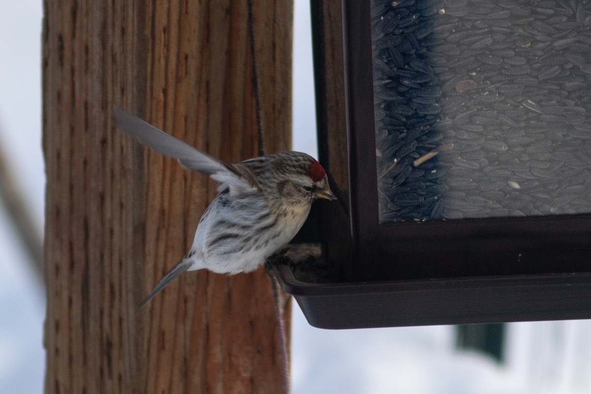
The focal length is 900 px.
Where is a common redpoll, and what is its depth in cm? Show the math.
Pixel: (240, 202)
Opposite edges: (117, 124), (302, 224)
Size in the image = sqrt((302 - 117)^2 + (224 - 124)^2) = 210 px
Real size ≈ 10.0 cm
Depth = focal length * real size / size in the image = 900 * 10.0 / 210 = 42.9 cm
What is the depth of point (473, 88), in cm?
35.3
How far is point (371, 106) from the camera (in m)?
0.344
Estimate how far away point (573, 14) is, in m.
0.349
